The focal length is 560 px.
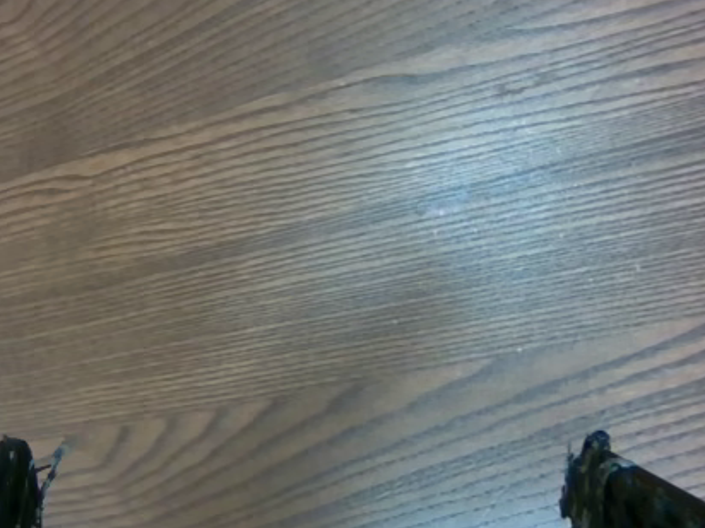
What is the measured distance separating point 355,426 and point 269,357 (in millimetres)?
60

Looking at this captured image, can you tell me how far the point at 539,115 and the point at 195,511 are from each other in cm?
28.7

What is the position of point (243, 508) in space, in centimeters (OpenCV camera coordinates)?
(-6.2, 13.8, 30.6)

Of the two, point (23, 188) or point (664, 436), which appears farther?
point (23, 188)

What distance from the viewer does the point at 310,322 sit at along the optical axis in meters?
0.304

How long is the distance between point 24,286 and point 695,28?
392mm

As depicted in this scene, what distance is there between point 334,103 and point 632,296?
182mm

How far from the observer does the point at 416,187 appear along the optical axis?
29.8 cm

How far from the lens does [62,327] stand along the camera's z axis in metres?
0.323

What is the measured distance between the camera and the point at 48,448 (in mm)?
323

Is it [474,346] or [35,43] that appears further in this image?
[35,43]

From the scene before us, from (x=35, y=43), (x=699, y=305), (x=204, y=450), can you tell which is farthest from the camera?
(x=35, y=43)

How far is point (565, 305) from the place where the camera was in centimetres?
28.7

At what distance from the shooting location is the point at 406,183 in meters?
0.299

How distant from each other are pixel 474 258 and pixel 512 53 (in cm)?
10.7

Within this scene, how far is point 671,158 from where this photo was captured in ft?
0.926

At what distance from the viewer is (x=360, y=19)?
0.999ft

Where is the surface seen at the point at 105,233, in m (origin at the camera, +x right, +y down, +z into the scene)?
(-0.147, -0.018, 0.321)

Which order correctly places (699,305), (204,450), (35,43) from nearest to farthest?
(699,305)
(204,450)
(35,43)

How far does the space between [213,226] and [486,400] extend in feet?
0.578

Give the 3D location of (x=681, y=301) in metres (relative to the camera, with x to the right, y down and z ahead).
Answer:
(0.159, 0.018, 0.280)

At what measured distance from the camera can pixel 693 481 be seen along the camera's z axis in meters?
0.278

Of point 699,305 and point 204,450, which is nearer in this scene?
point 699,305
